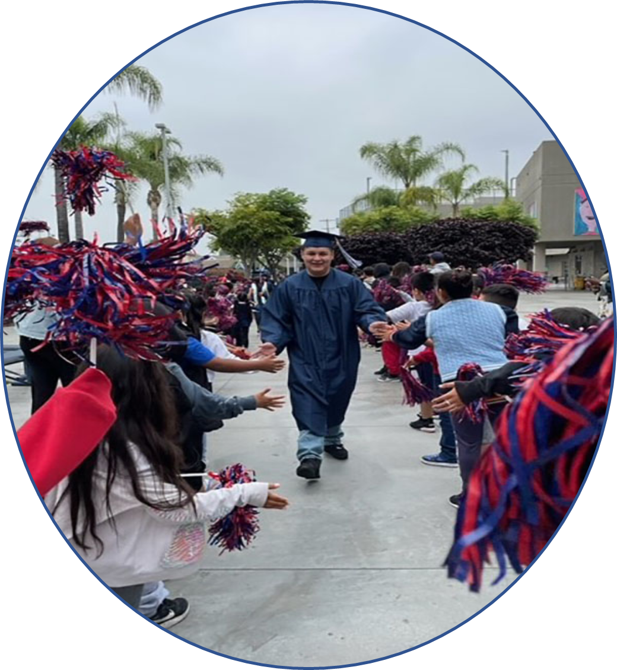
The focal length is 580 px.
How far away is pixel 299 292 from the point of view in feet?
8.80

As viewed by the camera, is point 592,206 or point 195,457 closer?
point 592,206

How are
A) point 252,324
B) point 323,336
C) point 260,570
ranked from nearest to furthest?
point 260,570, point 323,336, point 252,324

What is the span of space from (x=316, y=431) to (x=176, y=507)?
1.30 m

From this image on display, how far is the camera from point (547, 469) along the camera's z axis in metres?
1.08

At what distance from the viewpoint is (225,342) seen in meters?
2.81

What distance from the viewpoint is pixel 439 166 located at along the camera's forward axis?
1609mm

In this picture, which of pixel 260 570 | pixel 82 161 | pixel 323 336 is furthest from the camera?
pixel 323 336

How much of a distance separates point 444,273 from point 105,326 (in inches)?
54.0

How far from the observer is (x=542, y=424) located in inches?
40.3

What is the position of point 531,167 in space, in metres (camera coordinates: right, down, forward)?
(0.56, -0.42, 1.45)

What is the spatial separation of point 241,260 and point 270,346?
0.59 metres

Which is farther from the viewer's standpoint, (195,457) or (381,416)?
(381,416)

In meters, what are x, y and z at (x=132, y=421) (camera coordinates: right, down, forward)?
(-0.41, 0.20, 1.33)

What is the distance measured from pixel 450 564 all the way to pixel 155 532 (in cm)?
70

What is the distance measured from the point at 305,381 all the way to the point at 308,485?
532mm

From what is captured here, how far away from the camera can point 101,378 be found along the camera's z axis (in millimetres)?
1239

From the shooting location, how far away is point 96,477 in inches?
51.9

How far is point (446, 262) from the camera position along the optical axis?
367 cm

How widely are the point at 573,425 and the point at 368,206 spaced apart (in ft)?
3.76

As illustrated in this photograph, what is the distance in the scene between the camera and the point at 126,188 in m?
1.47

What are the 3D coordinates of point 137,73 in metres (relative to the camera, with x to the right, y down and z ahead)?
(-0.40, -0.62, 1.37)
